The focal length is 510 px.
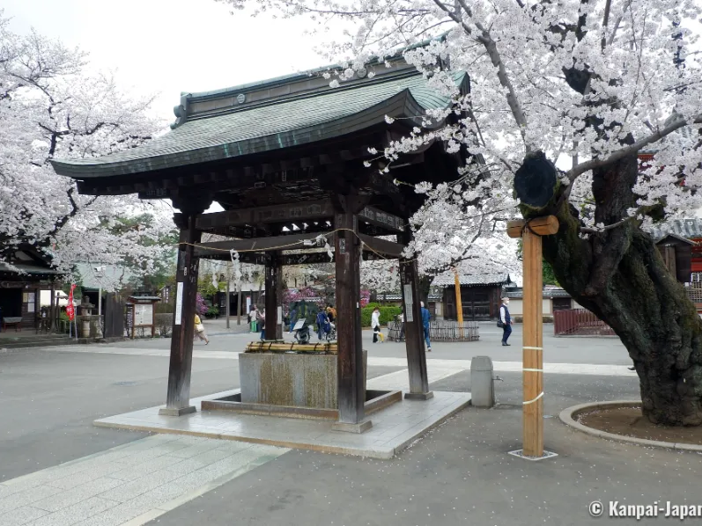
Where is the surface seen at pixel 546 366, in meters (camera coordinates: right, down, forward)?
(5.18, 2.75, 13.55)

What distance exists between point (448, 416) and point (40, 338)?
22.5 meters

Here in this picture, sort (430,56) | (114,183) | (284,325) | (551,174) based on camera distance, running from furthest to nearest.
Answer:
(284,325) → (114,183) → (430,56) → (551,174)

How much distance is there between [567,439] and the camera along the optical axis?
244 inches

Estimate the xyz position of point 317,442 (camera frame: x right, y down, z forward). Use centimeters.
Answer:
(-40, 213, 604)

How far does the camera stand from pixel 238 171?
286 inches

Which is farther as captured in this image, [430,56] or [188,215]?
[188,215]

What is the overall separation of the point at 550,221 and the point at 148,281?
38163 millimetres

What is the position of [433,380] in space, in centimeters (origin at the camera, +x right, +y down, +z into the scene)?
(189, 269, 1167)

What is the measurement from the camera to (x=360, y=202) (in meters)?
7.00

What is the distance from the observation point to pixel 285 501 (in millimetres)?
4452

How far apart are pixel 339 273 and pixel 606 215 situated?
3.55m

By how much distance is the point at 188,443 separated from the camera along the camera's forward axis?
20.9 ft

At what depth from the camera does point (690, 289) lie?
23.5 metres

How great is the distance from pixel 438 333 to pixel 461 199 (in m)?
16.1

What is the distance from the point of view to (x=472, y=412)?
8080mm

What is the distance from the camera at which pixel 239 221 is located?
7.91m

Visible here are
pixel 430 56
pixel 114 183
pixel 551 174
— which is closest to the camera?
pixel 551 174

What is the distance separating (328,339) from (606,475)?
5249mm

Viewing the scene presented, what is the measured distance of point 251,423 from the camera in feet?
23.4

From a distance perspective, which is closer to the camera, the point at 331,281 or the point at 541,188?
the point at 541,188

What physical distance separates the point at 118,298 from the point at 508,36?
77.3 feet

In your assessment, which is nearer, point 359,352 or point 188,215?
point 359,352
